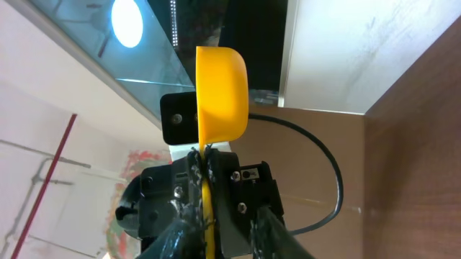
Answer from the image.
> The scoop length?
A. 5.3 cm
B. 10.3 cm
A
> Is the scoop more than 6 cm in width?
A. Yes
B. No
B
